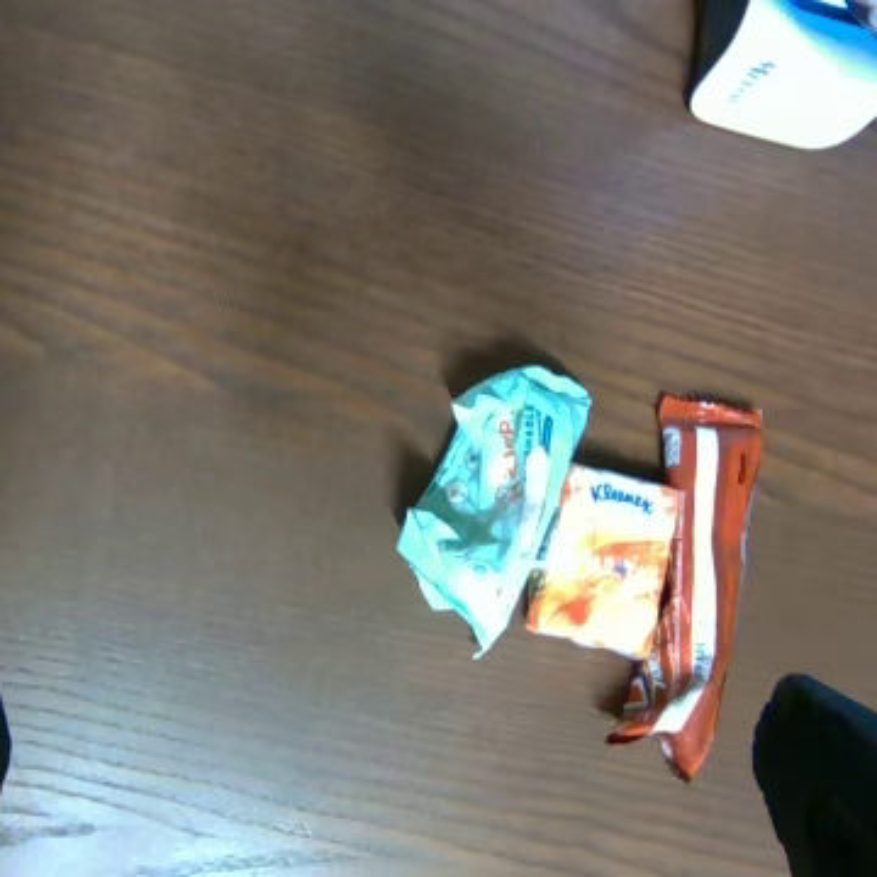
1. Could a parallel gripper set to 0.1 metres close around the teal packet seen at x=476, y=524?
yes
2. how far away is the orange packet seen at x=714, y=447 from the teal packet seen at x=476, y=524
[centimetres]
about 12 centimetres
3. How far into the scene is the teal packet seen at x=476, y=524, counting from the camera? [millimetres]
about 314 millimetres
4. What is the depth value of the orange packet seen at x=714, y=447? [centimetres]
about 35 centimetres
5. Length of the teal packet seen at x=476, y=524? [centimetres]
about 11 centimetres
